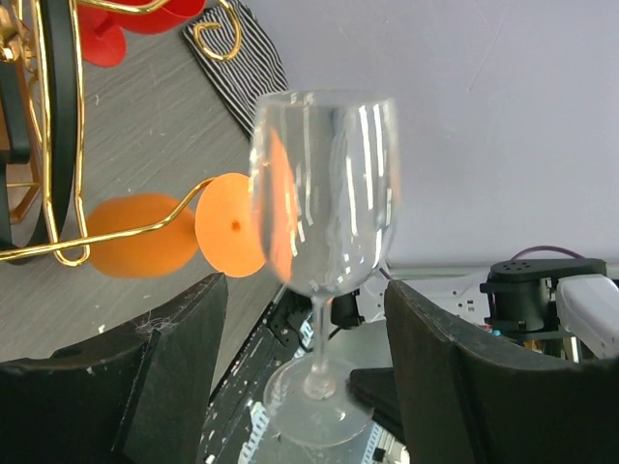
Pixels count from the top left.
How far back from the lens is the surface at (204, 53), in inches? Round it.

Approx. 22 inches

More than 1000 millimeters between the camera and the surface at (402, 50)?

No

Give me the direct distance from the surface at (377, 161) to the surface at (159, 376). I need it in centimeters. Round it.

Approx. 11 centimeters

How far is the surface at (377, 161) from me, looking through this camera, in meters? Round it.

Approx. 0.16 meters

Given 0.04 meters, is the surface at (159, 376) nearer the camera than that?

No

